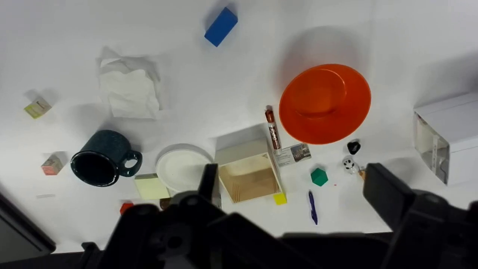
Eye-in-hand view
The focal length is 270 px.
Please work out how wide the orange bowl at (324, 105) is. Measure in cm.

roughly 17.6 centimeters

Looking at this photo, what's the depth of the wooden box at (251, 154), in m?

roughly 0.611 meters

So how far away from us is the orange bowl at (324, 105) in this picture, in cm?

roughly 58.9 centimeters

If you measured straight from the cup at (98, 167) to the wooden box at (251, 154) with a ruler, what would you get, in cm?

roughly 35.6 centimeters

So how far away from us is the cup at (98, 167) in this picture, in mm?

roughly 637 millimeters

